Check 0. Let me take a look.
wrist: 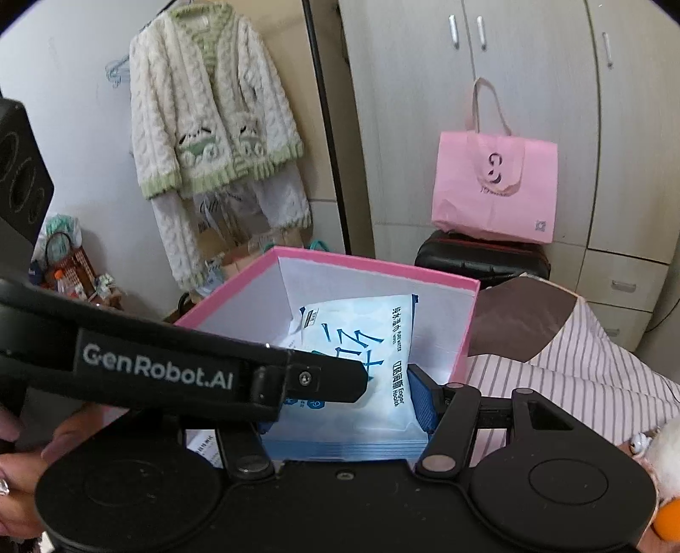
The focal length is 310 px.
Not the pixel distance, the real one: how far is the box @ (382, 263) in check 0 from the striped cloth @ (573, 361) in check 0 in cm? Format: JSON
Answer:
{"estimate_cm": 27.1}
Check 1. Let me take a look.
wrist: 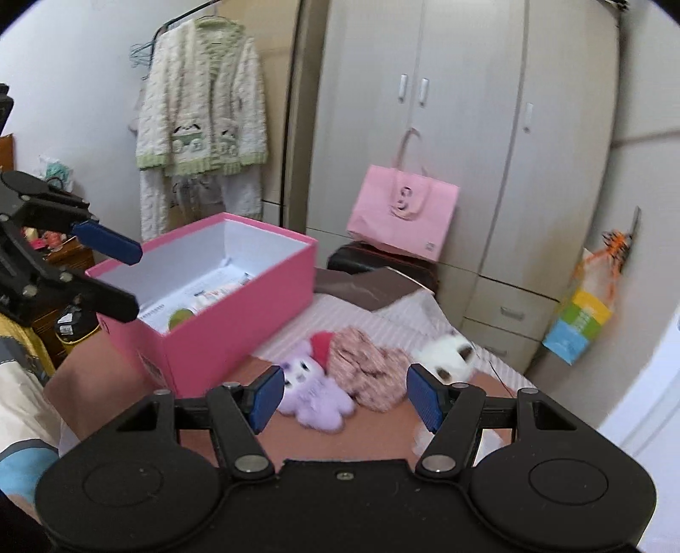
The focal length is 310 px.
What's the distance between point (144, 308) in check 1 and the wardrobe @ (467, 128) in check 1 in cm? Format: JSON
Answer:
{"estimate_cm": 102.1}
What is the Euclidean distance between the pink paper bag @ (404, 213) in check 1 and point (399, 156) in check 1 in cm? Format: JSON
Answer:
{"estimate_cm": 22.0}
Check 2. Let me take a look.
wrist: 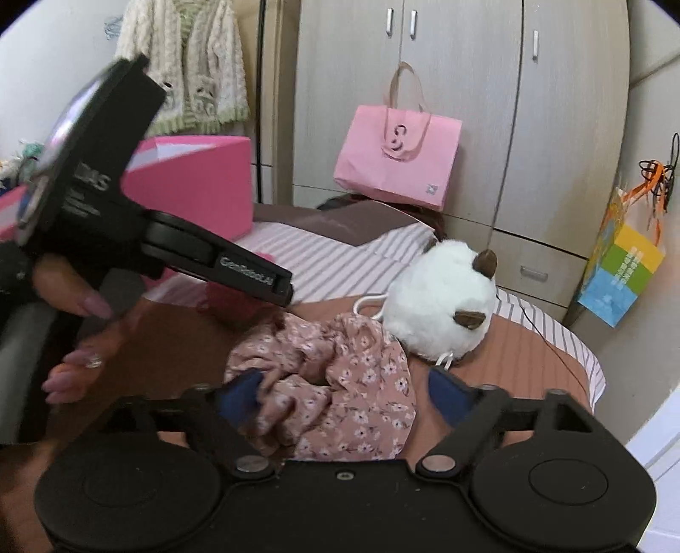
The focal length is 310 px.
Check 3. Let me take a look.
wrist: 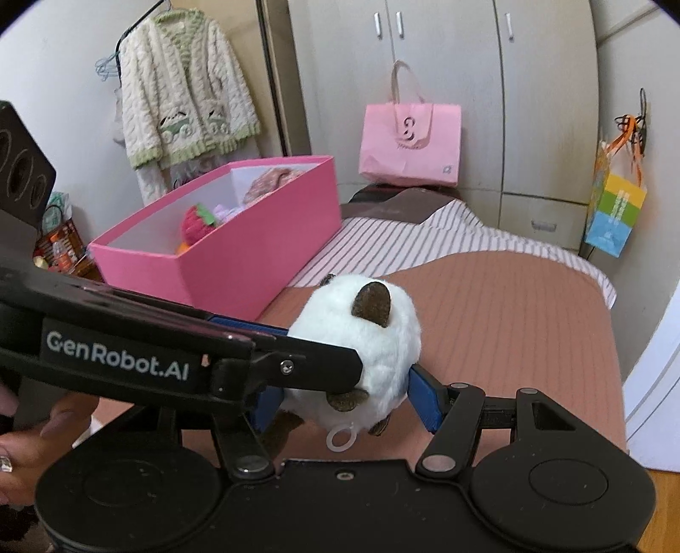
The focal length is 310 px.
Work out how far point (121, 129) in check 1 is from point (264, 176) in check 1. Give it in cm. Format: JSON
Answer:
{"estimate_cm": 85.2}
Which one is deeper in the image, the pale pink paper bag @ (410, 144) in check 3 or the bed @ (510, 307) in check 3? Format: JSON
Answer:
{"estimate": "pale pink paper bag"}
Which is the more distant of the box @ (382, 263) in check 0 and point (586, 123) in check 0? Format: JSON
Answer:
{"estimate": "point (586, 123) in check 0"}
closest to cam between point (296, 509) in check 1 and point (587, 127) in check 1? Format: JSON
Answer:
{"estimate": "point (296, 509) in check 1"}
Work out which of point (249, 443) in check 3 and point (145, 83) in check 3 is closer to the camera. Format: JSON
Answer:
{"estimate": "point (249, 443) in check 3"}
